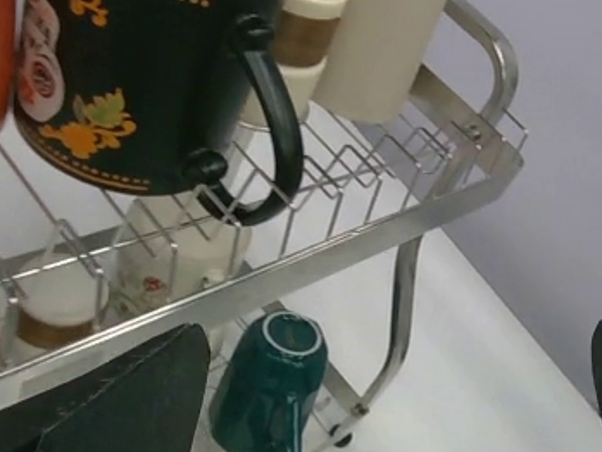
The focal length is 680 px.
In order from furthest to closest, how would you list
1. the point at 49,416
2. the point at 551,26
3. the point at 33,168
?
1. the point at 551,26
2. the point at 33,168
3. the point at 49,416

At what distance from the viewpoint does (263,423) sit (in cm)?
53.1

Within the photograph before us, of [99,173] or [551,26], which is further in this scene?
[551,26]

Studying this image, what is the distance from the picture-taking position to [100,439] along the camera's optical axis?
0.102 m

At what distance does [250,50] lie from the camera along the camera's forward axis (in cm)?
28.0

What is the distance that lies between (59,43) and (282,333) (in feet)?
1.000

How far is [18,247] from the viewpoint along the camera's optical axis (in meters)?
0.702

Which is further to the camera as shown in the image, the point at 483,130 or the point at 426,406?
the point at 426,406

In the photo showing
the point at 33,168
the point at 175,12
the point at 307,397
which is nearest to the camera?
the point at 175,12

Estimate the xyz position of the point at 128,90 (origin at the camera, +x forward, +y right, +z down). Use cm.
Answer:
(28.7, -6.9, -5.5)

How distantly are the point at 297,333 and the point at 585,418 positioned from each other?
492 mm

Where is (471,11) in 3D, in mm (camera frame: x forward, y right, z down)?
(451, 116, -146)

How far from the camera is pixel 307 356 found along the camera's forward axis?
519 millimetres

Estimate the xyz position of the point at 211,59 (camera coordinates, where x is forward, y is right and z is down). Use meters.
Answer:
(0.281, -0.035, -0.067)

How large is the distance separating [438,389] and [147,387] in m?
0.693

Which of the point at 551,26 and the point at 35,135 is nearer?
the point at 35,135

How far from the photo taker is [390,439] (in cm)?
69.7

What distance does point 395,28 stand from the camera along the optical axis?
41.3cm

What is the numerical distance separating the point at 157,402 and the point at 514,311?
90.2 cm

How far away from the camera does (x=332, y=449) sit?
0.663m

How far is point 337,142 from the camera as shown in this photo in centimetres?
103.9

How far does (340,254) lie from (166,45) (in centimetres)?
12.0

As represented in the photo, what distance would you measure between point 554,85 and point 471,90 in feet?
0.456
